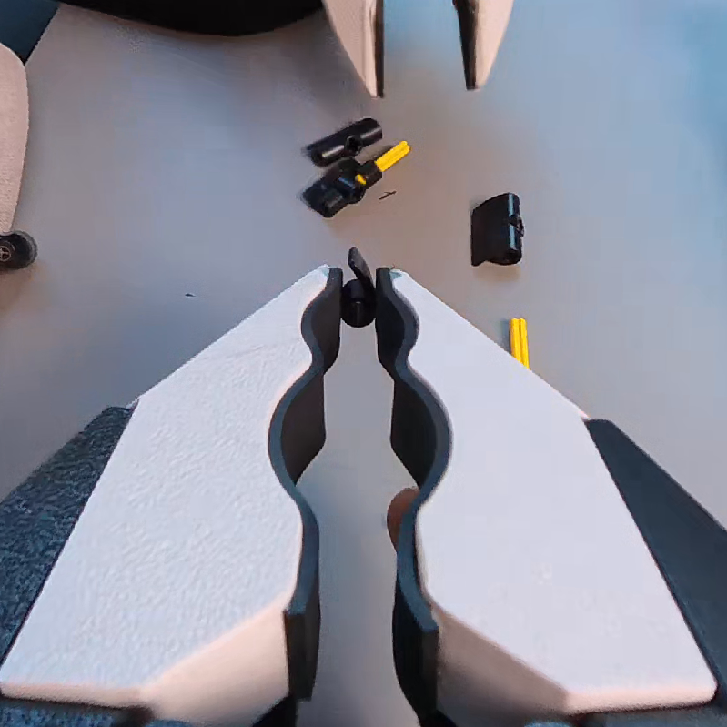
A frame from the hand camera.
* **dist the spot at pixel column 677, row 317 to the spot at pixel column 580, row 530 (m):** 0.146
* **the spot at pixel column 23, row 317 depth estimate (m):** 0.235
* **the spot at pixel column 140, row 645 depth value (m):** 0.068
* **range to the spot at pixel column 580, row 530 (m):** 0.080
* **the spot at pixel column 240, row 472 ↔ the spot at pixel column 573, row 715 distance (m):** 0.043
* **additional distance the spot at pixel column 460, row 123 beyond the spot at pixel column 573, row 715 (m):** 0.199
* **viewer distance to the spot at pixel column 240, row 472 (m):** 0.087
